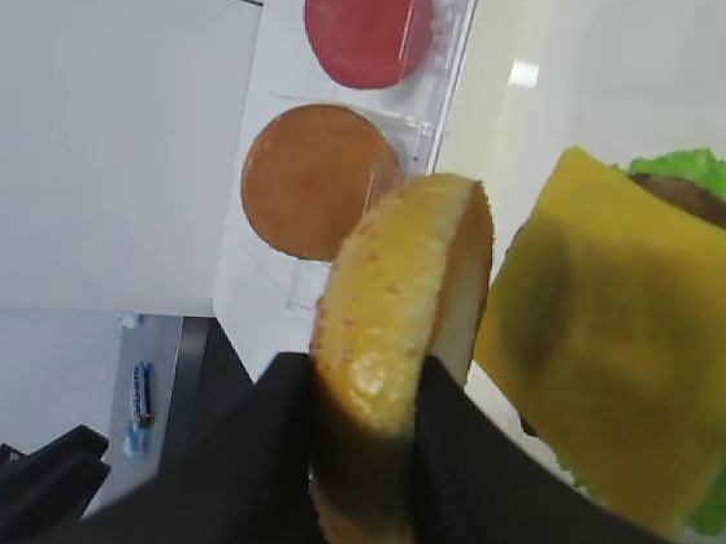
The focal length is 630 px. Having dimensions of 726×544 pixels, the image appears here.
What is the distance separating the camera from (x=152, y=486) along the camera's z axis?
7.3 cm

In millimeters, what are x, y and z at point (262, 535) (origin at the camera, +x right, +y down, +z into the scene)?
(-11, 30, 74)

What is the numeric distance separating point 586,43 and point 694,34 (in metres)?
0.052

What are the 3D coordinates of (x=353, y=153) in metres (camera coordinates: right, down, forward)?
(-0.005, -0.069, 0.368)

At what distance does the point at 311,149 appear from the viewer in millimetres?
361

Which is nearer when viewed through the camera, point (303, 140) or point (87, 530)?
point (87, 530)

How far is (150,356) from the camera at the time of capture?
1.080 meters

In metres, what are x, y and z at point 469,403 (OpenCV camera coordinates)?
(0.016, 0.020, 0.098)

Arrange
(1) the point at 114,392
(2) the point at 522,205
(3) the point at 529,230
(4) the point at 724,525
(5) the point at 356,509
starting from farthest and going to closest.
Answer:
1. (1) the point at 114,392
2. (2) the point at 522,205
3. (3) the point at 529,230
4. (4) the point at 724,525
5. (5) the point at 356,509

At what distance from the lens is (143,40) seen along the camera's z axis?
0.722m

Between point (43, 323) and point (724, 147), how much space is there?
1368 mm

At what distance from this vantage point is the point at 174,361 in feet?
2.936

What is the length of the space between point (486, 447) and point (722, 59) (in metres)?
0.188

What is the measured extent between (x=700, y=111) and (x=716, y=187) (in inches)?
1.90

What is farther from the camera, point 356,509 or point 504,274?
point 504,274

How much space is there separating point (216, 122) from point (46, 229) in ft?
0.764

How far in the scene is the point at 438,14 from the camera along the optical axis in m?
0.376

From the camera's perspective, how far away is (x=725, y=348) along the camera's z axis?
15.6 centimetres

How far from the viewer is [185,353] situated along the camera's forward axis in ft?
2.906

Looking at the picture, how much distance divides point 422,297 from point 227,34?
2.392 feet

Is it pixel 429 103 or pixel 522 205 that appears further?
pixel 429 103

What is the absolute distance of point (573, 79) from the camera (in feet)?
0.888

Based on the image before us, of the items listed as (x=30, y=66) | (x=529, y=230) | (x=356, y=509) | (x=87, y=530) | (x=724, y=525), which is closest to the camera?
(x=87, y=530)
